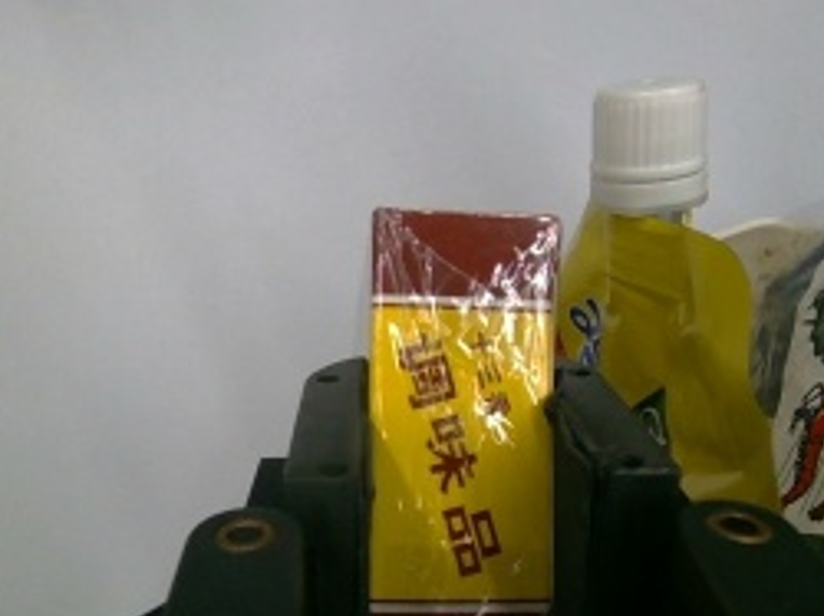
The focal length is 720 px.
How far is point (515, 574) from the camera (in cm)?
9.3
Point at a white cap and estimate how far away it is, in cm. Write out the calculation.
Pixel: (650, 110)
Edge pixels: (649, 80), (649, 212)
Span in pixels = 212 - 80 = 132 px
True span ≈ 2.2 cm
Distance from the camera = focal length × true span / span in pixels = 720 × 2.2 / 132 = 12.0 cm
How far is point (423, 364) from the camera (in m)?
0.094
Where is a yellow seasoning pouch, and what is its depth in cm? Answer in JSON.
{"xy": [466, 265], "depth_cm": 9.5}
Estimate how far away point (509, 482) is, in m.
0.093
